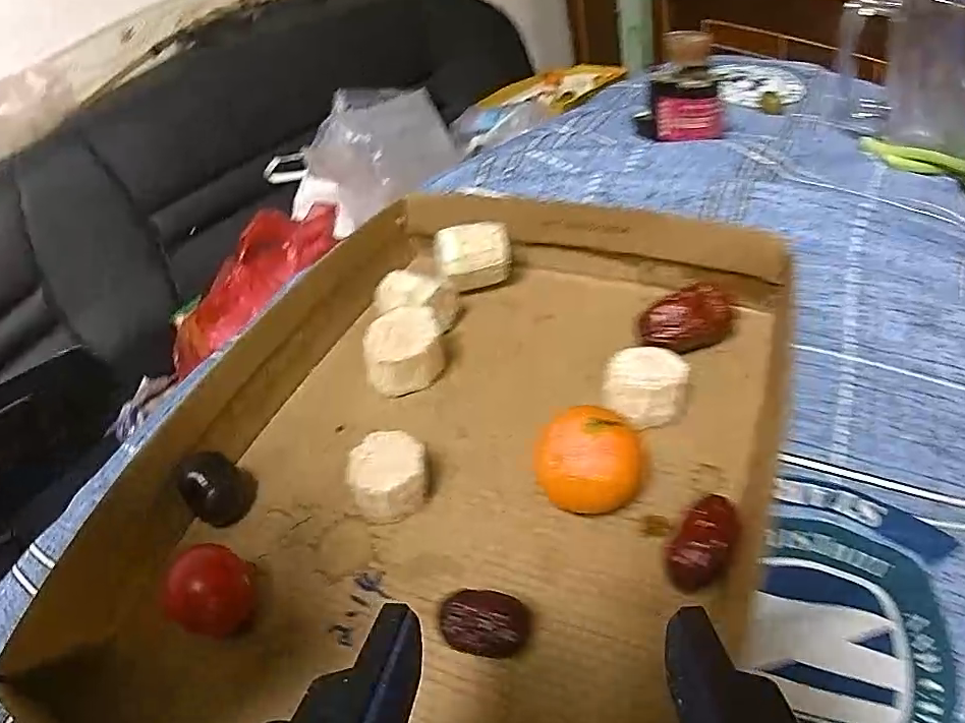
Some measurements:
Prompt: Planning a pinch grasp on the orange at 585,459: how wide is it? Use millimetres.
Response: Around 34 millimetres

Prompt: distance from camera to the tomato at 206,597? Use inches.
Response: Around 6.7 inches

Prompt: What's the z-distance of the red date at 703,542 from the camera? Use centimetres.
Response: Around 17.8 centimetres

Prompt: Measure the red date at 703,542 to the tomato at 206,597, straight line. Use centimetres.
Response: Around 15.2 centimetres

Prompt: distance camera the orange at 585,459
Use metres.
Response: Around 0.192 metres

